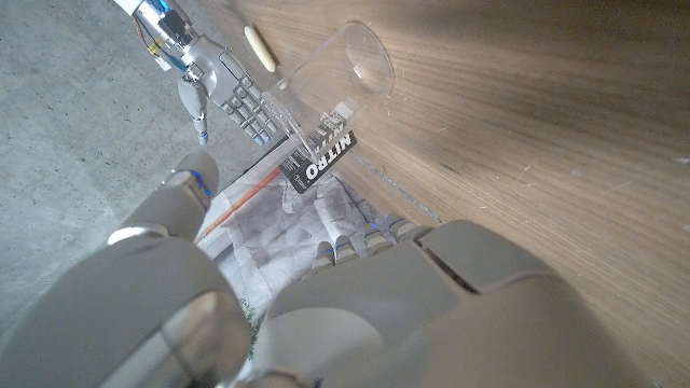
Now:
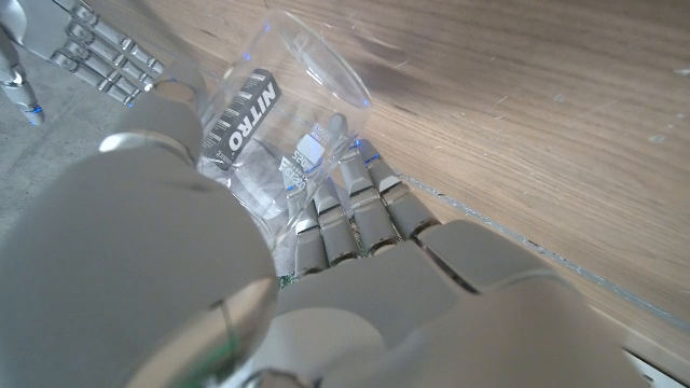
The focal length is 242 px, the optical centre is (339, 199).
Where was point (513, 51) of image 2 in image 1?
[524, 127]
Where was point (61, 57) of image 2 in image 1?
[227, 105]
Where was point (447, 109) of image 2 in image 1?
[483, 171]
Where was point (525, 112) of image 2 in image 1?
[551, 183]
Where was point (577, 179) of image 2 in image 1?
[628, 266]
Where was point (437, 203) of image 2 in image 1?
hidden
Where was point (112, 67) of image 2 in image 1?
[252, 113]
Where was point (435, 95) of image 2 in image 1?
[471, 157]
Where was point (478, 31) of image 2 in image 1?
[493, 110]
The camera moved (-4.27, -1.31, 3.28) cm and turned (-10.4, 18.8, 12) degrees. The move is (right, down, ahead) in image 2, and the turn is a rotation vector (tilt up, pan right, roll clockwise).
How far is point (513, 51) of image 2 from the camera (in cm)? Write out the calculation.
Same point in image 1: (524, 127)
Lens distortion: small, but non-square pixels can throw off triangulation
Depth by eye ≈ 12.3 cm
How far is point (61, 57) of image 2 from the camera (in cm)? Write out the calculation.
Same point in image 1: (227, 105)
Lens distortion: small, but non-square pixels can throw off triangulation
Depth by eye ≈ 30.5 cm
